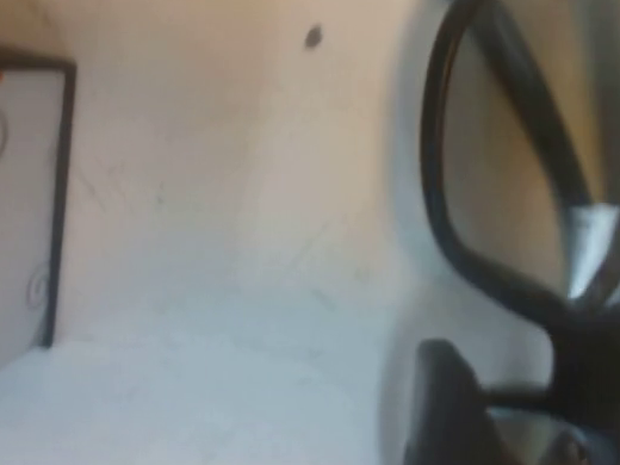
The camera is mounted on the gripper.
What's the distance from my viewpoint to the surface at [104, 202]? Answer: 0.157 meters
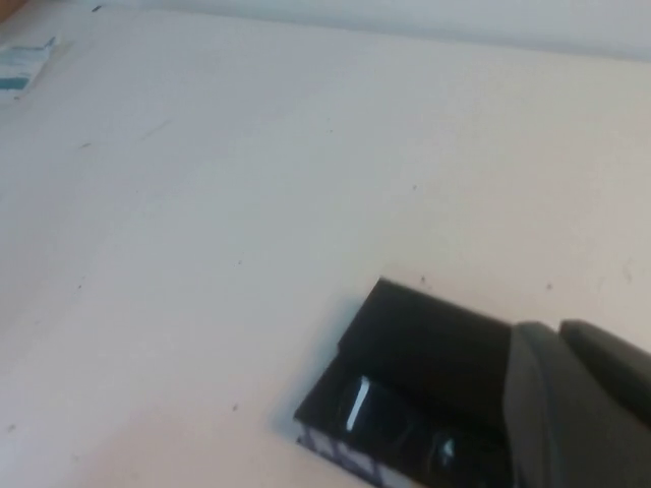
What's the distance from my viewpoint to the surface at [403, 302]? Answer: 0.468 meters
